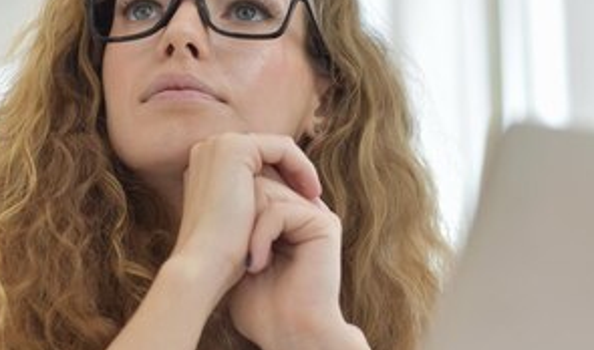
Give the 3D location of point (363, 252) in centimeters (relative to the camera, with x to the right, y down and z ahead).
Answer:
(6, 7, 127)

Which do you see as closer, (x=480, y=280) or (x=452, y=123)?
(x=480, y=280)

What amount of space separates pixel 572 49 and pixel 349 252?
130cm

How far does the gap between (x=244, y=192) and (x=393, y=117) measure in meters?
0.36

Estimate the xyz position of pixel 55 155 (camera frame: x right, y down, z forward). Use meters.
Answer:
(-0.21, -0.02, 1.19)

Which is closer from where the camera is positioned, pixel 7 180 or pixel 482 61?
pixel 7 180

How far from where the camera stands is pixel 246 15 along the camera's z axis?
1.16 meters

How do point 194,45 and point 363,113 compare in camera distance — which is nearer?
point 194,45

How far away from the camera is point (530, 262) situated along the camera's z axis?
563 mm

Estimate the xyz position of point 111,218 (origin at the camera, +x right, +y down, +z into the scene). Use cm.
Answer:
(-16, 4, 119)

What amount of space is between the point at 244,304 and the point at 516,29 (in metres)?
1.82

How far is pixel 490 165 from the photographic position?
542 mm

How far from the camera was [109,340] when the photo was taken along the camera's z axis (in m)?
1.14

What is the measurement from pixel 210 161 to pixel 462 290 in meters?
0.49

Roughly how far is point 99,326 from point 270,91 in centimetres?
24

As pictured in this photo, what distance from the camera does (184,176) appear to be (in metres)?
1.15

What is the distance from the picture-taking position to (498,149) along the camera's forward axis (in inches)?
21.4

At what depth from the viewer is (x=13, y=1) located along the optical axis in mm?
4387

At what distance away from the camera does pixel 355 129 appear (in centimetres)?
130

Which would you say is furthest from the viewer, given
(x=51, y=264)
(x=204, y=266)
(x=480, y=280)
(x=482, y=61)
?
(x=482, y=61)

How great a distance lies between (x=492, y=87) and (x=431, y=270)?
4.89ft

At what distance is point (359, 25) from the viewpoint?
4.35 ft

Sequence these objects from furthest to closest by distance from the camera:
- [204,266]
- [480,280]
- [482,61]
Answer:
[482,61]
[204,266]
[480,280]
